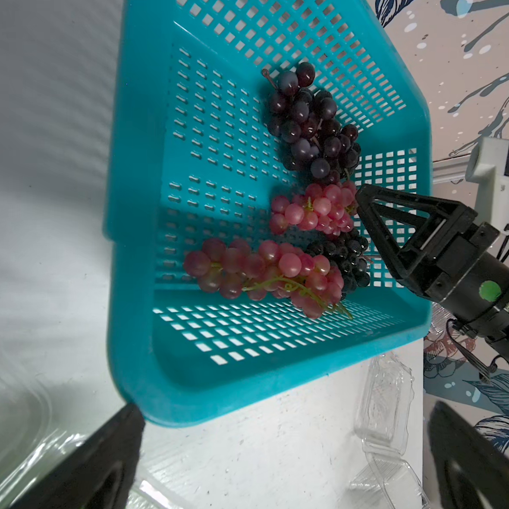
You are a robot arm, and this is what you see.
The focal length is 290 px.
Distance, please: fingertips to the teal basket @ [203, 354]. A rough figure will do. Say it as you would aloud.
Two inches.

